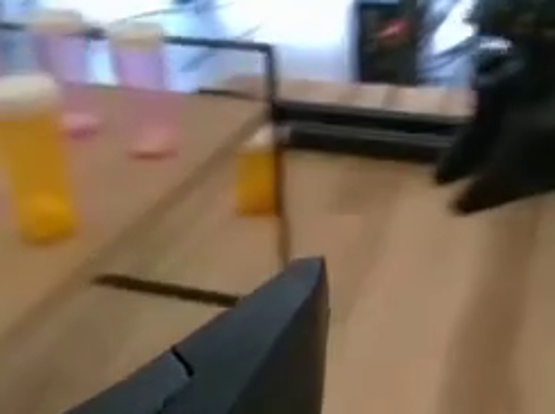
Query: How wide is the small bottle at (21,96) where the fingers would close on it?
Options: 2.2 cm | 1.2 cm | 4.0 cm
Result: 2.2 cm
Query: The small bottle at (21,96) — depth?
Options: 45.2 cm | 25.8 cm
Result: 25.8 cm
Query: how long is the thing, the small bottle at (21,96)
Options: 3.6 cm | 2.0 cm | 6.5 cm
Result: 6.5 cm
